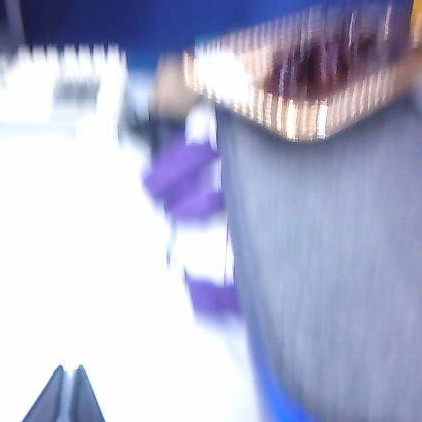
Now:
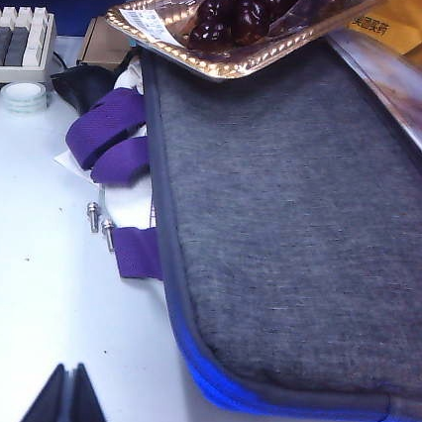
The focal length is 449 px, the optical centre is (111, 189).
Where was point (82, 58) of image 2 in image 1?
[153, 101]
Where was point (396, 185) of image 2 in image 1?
out of view
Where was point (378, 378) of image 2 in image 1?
out of view
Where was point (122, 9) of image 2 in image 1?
[197, 59]
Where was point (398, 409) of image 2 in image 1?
out of view
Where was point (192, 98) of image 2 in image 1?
[268, 146]
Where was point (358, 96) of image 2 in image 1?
out of view
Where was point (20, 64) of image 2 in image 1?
[94, 108]
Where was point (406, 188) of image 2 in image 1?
out of view
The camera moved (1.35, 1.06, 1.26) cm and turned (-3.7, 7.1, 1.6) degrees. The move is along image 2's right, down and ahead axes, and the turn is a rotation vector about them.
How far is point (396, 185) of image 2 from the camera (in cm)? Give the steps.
Match in image 1: out of view, so can't triangulate
Estimated depth ≈ 25.1 cm
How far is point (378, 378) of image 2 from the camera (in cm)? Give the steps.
Match in image 1: out of view, so can't triangulate
Estimated depth ≈ 16.5 cm
